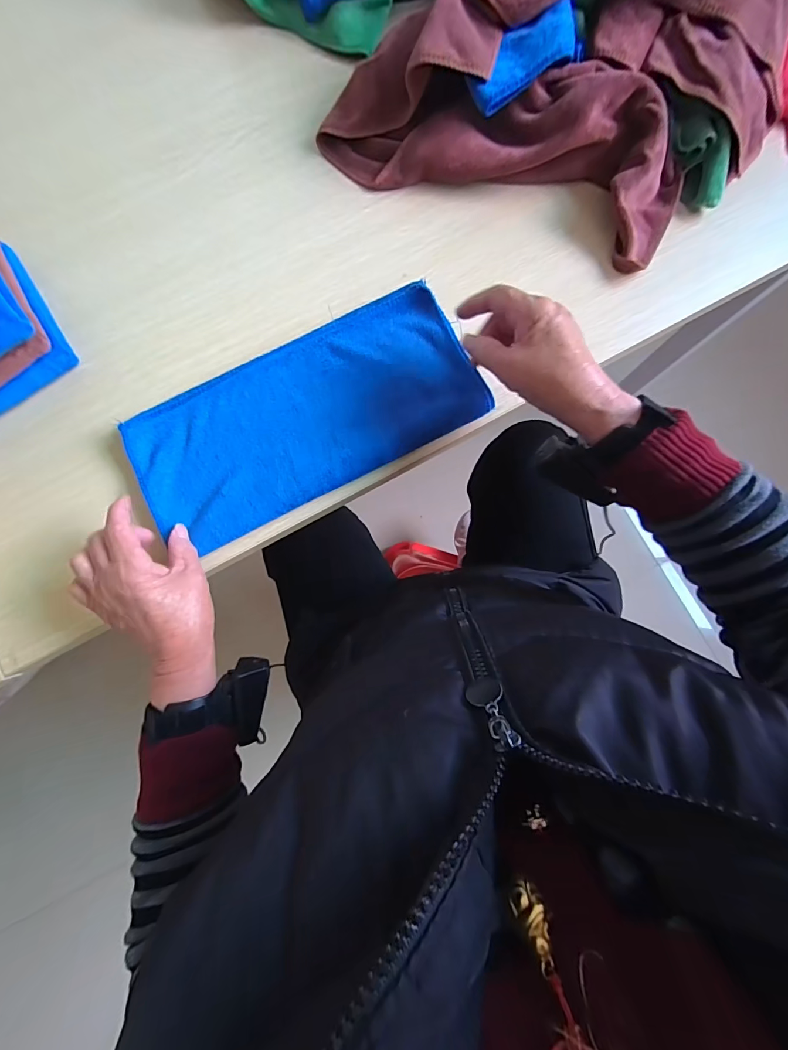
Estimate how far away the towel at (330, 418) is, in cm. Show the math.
Opposite edges: (143, 500), (462, 344)
Actual size ≈ 33.9 cm
Size in the image = sqrt((462 - 143)^2 + (500 - 344)^2) = 355 px
Focal length ≈ 400 px
Distance = focal length * actual size / size in the image = 400 * 33.9 / 355 = 38.2 cm
